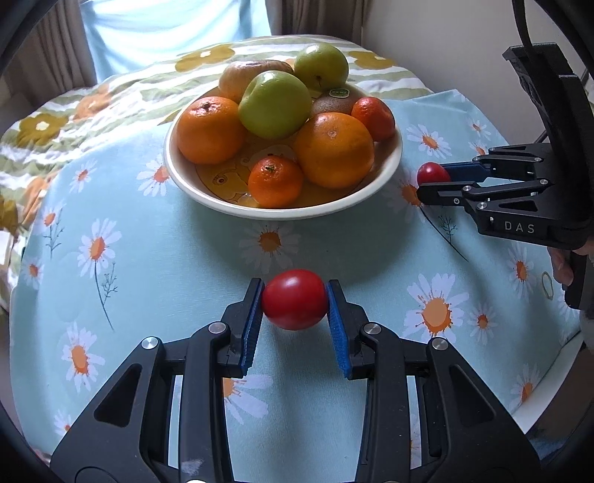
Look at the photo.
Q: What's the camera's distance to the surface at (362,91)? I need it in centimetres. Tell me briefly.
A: Approximately 20.0 cm.
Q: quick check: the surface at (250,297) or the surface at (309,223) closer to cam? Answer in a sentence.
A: The surface at (250,297) is closer.
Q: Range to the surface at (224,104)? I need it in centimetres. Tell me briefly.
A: 15.0 cm, roughly.
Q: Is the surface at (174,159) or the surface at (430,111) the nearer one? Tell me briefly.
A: The surface at (174,159), by the look of it.
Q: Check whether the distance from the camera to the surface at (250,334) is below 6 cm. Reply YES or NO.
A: NO.
